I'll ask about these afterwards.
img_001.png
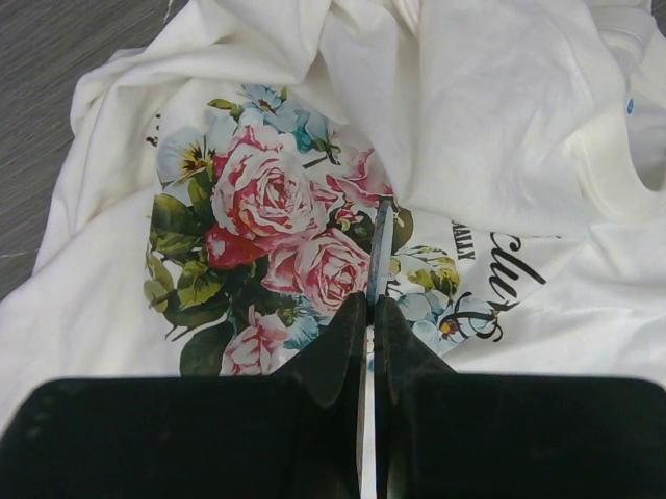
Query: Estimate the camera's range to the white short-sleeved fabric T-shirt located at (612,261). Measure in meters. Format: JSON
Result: {"value_m": 0.263}
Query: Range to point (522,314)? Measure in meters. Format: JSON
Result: {"value_m": 0.278}
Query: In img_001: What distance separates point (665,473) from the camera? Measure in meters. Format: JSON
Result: {"value_m": 0.027}
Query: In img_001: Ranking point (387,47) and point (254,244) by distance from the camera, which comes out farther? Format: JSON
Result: {"value": "point (254,244)"}
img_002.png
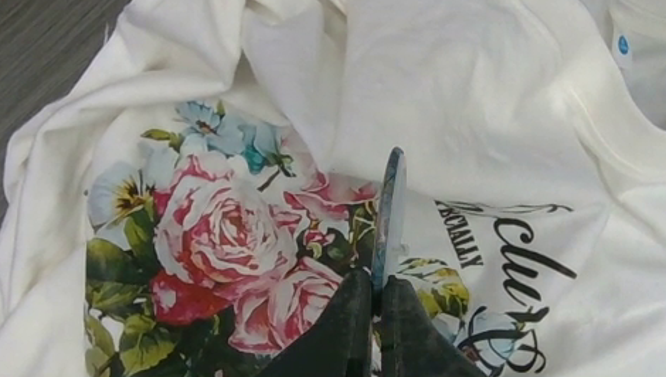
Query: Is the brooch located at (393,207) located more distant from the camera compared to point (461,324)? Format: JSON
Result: {"value": false}
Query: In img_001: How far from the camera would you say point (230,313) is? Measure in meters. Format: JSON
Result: {"value_m": 0.273}
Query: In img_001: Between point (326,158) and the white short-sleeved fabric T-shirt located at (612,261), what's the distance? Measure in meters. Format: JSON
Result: {"value_m": 0.186}
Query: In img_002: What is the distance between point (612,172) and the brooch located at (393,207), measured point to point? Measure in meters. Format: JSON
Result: {"value_m": 0.167}
